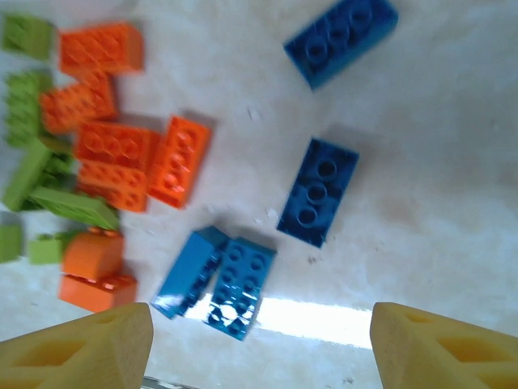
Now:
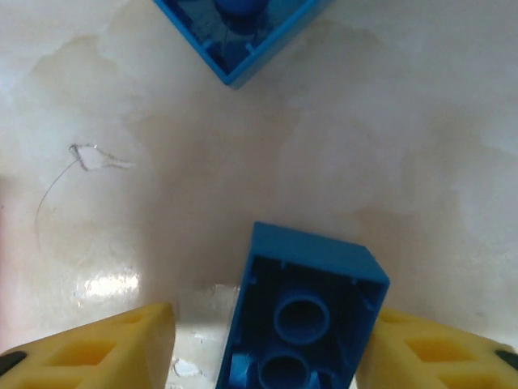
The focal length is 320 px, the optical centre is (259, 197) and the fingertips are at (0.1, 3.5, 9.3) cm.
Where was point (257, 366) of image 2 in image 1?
[306, 190]
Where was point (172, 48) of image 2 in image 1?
[293, 78]
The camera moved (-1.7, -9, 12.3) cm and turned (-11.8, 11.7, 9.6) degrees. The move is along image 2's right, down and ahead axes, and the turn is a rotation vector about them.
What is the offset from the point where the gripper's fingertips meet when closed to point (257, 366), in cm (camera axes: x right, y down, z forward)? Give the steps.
Match in image 1: (306, 190)
Lens distortion: small
Corrected for the turn = (306, 190) rotated by (11.8, -11.7, -9.6) degrees = (233, 121)
Disparity in y = 121 − 366 = -245 px
Pixels from centre = 121 − 197 = -76 px
Depth = (focal length × move down − pixels from centre × move ahead) / disparity = (320 × (-9) − (-76) × 12.3) / (-245) = (-2880 − (-934.8)) / (-245) = -1945.2 / (-245) = 7.9 cm
Right of the camera = (x − centre x) × depth / focal length = (257 − 259) × 7.9 / 320 = 0.0 cm
Down from the camera = (y − centre y) × depth / focal length = (366 − 197) × 7.9 / 320 = 4.2 cm
From the fingertips = (right, down, depth) − fingertips = (0.0, 4.2, 7.9) − (0.1, 3.5, 9.3) = (-0.1, 0.7, -1.4) cm
Would the fingertips close on that exact spot? yes
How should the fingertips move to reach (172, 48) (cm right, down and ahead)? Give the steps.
Match in image 1: (293, 78)
Lens distortion: small
Corrected for the turn = (293, 78) rotated by (11.8, -11.7, -9.6) degrees = (199, -4)
Disparity in y = -4 − 48 = -52 px
Pixels from centre = -4 − 197 = -201 px
Depth = (focal length × move down − pixels from centre × move ahead) / disparity = (320 × (-9) − (-201) × 12.3) / (-52) = (-2880 − (-2472.3)) / (-52) = -407.7 / (-52) = 7.8 cm
Right of the camera = (x − centre x) × depth / focal length = (172 − 259) × 7.8 / 320 = -2.1 cm
Down from the camera = (y − centre y) × depth / focal length = (48 − 197) × 7.8 / 320 = -3.6 cm
From the fingertips = (right, down, depth) − fingertips = (-2.1, -3.6, 7.8) − (0.1, 3.5, 9.3) = (-2.2, -7.1, -1.5) cm
Would the fingertips close on that exact spot? no
